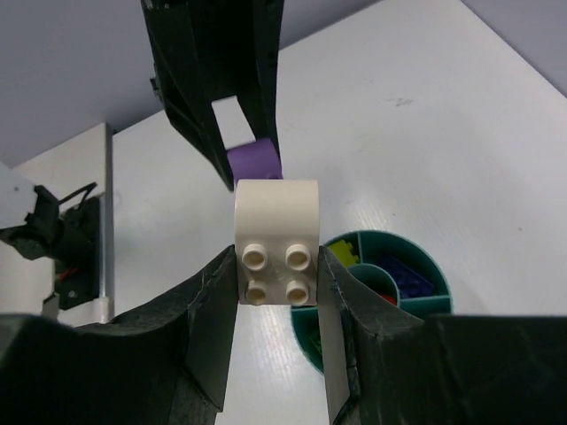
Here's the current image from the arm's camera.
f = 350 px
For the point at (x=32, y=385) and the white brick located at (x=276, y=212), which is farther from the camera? The white brick located at (x=276, y=212) lies farther out.
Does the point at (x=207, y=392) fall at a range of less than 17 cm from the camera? yes
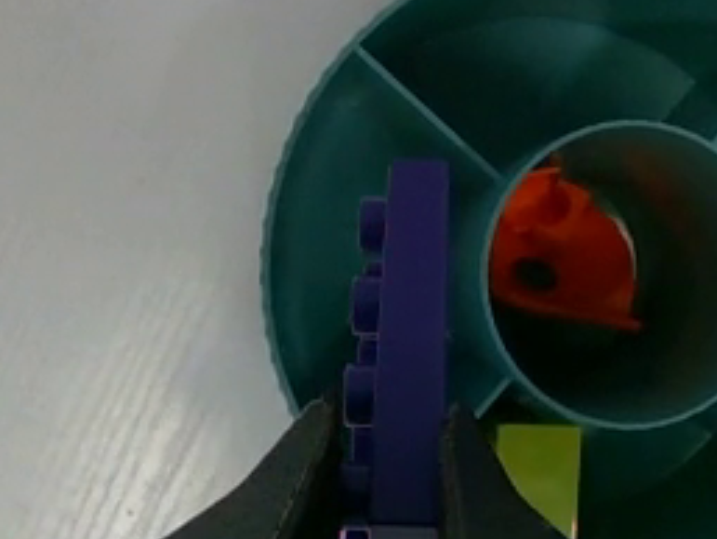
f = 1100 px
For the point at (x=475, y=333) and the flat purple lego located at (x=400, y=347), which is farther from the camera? The point at (x=475, y=333) lies farther out.
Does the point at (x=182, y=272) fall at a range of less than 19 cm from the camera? no
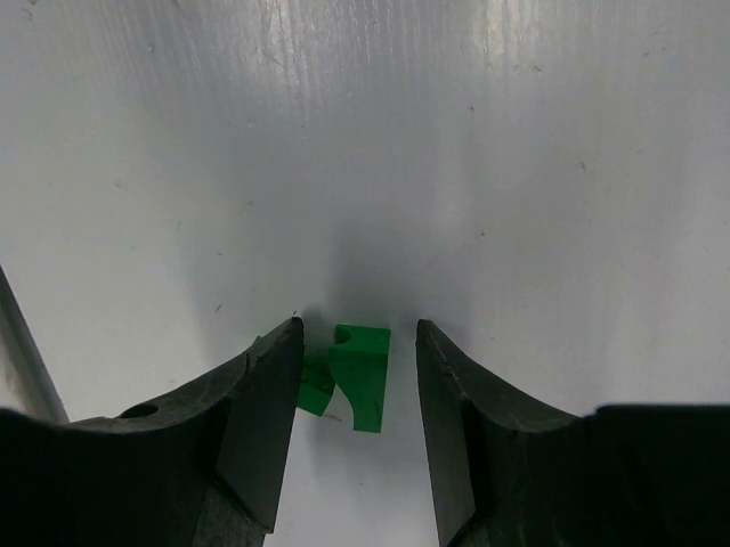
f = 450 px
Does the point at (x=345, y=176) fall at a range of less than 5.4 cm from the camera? no
